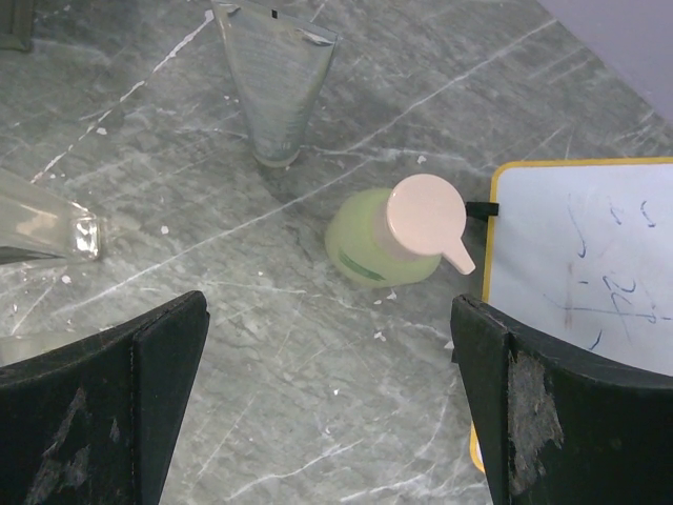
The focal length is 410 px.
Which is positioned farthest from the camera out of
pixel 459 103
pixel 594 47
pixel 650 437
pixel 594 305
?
pixel 594 47

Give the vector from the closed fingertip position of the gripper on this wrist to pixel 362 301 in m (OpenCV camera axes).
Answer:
(0.021, 0.034, 0.260)

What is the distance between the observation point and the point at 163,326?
11.0 cm

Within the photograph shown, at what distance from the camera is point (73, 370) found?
0.07 meters

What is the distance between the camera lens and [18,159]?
37.5 centimetres

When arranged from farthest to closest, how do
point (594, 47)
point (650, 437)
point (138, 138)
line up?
point (594, 47) > point (138, 138) > point (650, 437)

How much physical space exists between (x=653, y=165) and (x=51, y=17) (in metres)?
0.58

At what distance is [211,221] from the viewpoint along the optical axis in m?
0.40

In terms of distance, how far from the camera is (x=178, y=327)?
0.393 ft

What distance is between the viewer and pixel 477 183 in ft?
1.46

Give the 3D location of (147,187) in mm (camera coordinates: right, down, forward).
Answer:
(-186, -58, 390)

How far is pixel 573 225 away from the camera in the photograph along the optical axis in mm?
382

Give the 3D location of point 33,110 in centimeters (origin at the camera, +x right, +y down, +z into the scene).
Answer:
(-29.1, -12.9, 38.2)

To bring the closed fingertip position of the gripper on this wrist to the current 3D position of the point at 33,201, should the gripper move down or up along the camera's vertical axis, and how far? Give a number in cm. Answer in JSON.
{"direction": "up", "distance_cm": 4.9}

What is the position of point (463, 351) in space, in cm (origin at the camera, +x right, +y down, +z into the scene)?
(3.9, 3.4, 13.7)

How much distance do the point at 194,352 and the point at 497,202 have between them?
345 mm

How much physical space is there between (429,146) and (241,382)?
30.4 cm

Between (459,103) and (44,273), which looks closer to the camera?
(44,273)

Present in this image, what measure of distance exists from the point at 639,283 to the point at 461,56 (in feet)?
0.97

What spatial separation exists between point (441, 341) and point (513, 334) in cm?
32.9

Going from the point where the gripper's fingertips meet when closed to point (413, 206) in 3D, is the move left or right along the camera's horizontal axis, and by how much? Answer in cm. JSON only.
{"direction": "right", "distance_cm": 4.3}

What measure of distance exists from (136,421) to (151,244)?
0.32 meters

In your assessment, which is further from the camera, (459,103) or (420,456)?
(459,103)

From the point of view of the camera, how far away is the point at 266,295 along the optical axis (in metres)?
0.40

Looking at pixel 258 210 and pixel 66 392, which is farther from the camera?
pixel 258 210

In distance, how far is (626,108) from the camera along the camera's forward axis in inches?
19.27

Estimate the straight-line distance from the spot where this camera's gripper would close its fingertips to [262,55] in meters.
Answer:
0.18
